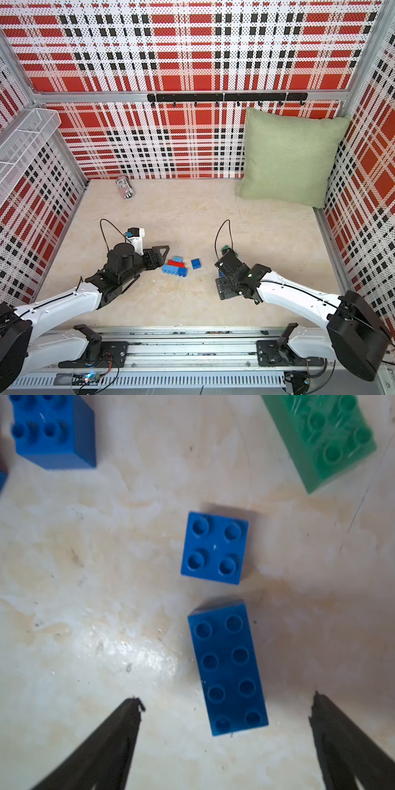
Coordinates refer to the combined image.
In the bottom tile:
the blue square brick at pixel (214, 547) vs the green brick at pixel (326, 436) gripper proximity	The blue square brick
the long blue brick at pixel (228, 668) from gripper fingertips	2.8 centimetres
